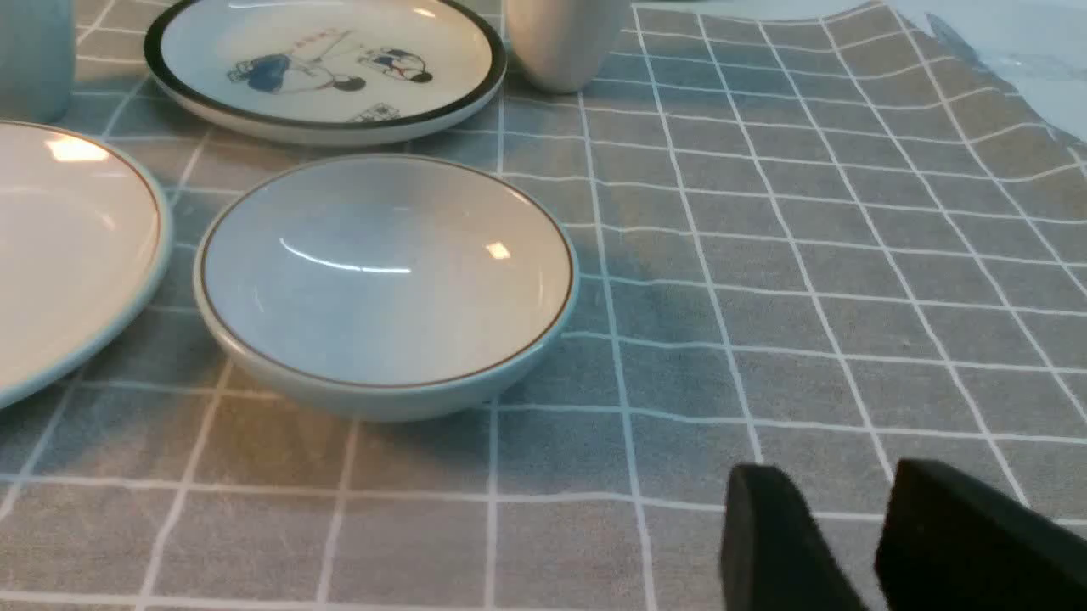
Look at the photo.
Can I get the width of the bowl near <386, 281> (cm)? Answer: 13.0 cm
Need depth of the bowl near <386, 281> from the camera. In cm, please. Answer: 31.5 cm
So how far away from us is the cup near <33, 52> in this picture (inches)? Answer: 14.2 in
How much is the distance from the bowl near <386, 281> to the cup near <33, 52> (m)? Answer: 0.212 m
